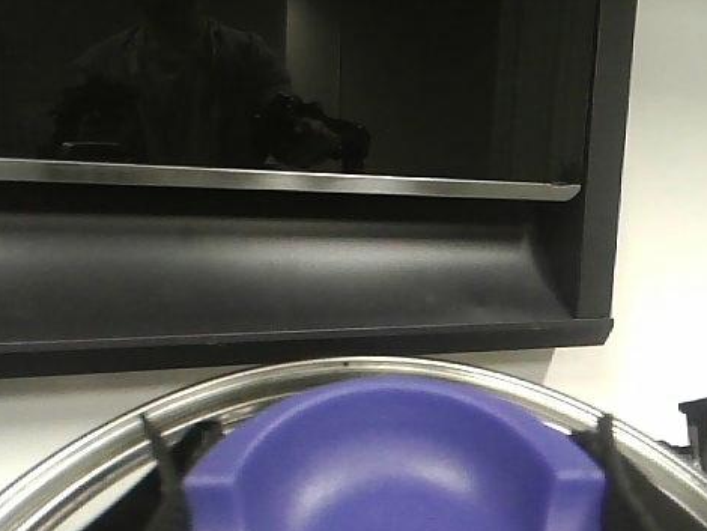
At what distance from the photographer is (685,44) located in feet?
2.166

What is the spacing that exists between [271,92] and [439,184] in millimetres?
135

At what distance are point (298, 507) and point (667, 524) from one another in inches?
1.90

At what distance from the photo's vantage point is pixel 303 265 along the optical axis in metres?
0.531

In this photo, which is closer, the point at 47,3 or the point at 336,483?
the point at 336,483

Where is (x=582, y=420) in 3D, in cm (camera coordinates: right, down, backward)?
(5.3, 3.6, -16.9)

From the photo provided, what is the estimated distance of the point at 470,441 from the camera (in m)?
0.108

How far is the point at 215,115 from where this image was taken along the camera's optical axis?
0.512 m

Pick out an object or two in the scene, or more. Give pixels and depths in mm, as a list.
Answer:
- lid knob (403, 524): 103 mm

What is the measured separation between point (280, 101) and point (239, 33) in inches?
2.02

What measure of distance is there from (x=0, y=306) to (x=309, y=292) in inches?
7.55

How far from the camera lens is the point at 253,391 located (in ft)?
0.622

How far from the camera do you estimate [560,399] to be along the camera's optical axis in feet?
0.579

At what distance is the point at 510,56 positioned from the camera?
0.581 metres

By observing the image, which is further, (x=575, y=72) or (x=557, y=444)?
(x=575, y=72)

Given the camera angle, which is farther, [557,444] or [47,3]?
[47,3]

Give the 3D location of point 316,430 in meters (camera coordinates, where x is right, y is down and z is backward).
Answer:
(-0.005, 0.024, -0.108)

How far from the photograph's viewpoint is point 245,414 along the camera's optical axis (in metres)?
0.182
